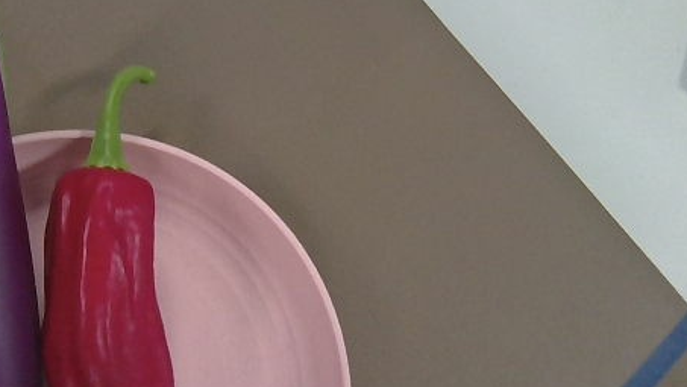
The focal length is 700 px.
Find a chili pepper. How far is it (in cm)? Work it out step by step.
Location: (105, 346)
Edge pixels: (45, 280), (154, 273)
Span in the image = √((154 − 45)² + (280 − 273)²) = 109 px
Real span ≈ 3.7 cm
Depth = focal length × real span ÷ span in the image = 700 × 3.7 ÷ 109 = 23.8 cm
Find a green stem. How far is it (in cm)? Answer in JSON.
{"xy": [105, 154], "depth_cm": 25.9}
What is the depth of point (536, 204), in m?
0.331
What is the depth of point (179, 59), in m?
0.322
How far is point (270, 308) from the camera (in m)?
0.281
